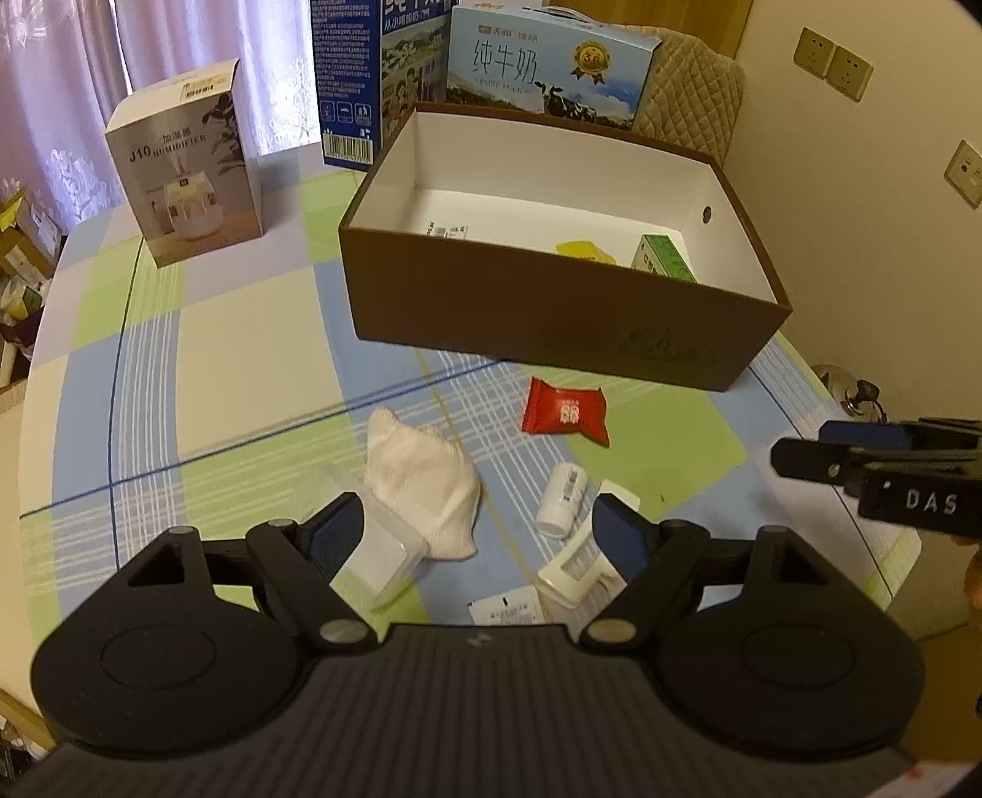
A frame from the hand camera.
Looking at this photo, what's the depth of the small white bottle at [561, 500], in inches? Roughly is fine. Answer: 11
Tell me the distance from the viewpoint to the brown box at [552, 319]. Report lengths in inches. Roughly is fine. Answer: 13
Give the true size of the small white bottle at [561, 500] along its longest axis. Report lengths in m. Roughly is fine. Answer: 0.05
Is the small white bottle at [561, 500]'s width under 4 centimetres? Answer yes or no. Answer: yes
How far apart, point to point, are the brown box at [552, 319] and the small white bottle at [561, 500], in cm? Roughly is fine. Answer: 13
